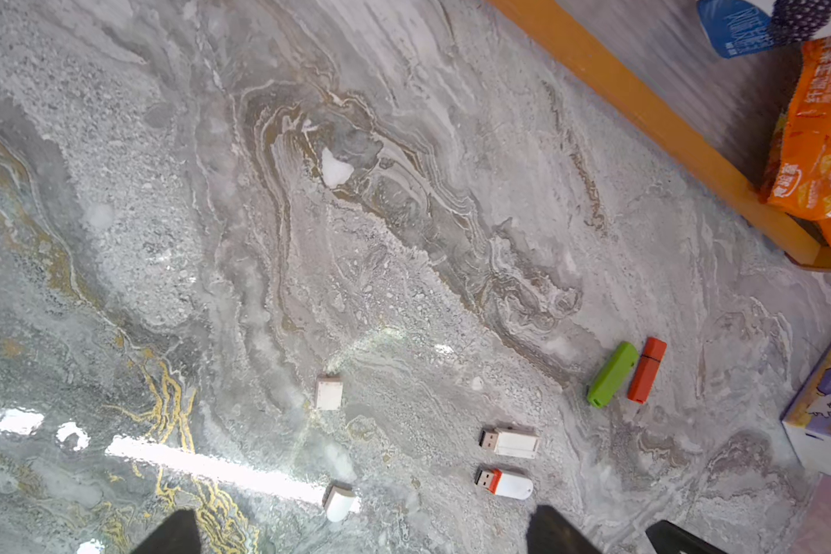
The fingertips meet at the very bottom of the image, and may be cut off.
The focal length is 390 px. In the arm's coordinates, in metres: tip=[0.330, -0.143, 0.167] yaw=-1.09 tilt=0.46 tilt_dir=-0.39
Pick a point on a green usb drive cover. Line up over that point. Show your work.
Green usb drive cover: pixel (622, 362)
Where the gripper would land: (273, 349)
Offset right in the picture ≈ 0.288 m
Offset up in the picture ≈ -0.038 m
Picture right, in the arm's axes = (cos(yaw), sin(yaw)) = (cos(-1.09), sin(-1.09)) = (0.462, -0.887)
Picture up, in the arm's axes = (-sin(yaw), cos(yaw)) = (0.887, 0.462)
Move = offset right × picture right + offset up × picture up = 0.288 × (0.462, -0.887) + (-0.038) × (0.887, 0.462) = (0.099, -0.273) m
New position = tip + move = (0.330, -0.143) + (0.099, -0.273) = (0.429, -0.416) m
Distance to move = √(0.099² + (-0.273)²) = 0.290 m
Lined up already (within 0.02 m)? 0.290 ≥ 0.02, so no
